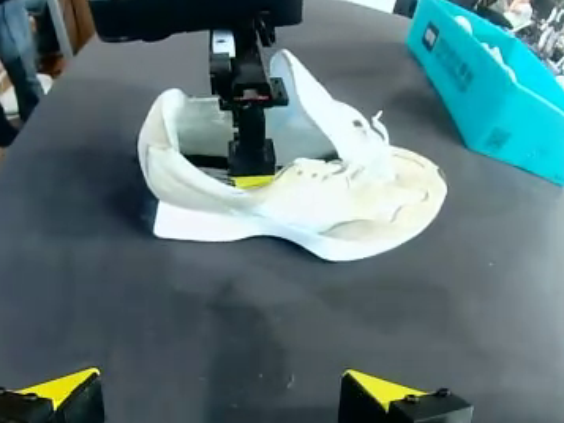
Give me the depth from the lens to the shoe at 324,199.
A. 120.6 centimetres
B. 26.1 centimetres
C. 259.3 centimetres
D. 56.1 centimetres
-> B.
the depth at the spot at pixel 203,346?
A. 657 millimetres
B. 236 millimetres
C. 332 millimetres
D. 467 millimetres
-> B.
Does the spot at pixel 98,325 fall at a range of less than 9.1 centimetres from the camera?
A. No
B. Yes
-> A.
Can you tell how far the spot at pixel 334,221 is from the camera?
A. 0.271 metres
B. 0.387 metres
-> A.
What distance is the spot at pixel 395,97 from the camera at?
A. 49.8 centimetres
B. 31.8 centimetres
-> A.
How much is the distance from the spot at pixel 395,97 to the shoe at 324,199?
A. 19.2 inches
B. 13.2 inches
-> B.
